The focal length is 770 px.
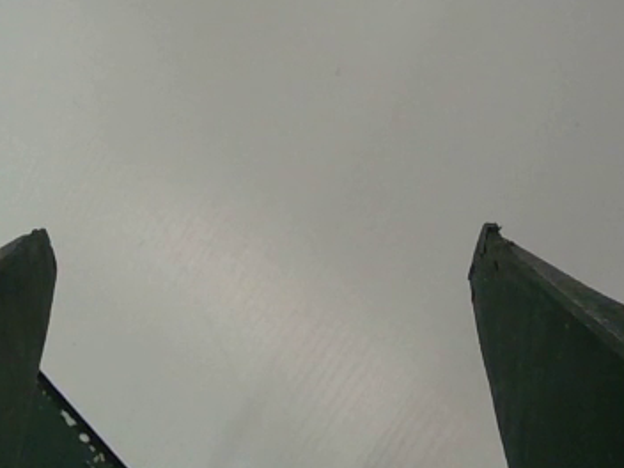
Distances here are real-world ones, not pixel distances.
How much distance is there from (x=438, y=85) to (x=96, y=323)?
8.67 inches

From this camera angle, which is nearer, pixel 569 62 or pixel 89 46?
pixel 569 62

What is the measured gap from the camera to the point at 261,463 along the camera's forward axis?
1.218ft

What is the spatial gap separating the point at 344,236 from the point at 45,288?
0.701 ft

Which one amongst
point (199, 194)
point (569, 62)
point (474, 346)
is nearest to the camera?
point (569, 62)

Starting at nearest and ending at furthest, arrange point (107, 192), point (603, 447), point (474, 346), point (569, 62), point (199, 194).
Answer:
point (603, 447)
point (569, 62)
point (474, 346)
point (199, 194)
point (107, 192)

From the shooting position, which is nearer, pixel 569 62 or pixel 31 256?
pixel 31 256

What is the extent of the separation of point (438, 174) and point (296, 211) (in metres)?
0.07

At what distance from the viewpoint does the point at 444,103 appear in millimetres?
325

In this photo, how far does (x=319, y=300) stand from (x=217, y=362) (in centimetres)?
6.5

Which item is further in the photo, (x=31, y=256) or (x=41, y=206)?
(x=41, y=206)

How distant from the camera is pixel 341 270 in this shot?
1.147 ft

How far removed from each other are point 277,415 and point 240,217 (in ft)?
0.31

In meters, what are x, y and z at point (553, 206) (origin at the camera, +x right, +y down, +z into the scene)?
(0.096, -0.011, 0.309)

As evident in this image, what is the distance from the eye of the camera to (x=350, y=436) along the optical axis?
1.152 ft

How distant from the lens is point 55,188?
0.42 metres

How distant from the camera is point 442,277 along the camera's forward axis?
0.33 metres

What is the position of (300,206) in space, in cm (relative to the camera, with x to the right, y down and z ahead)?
(-0.6, -1.3, 35.7)

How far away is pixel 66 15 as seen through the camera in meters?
0.41

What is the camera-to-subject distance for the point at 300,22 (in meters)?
0.35

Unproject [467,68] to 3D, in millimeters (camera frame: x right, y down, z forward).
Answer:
(65, -70, 321)

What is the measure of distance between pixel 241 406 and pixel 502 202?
6.20 inches

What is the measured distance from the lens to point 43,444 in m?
0.43
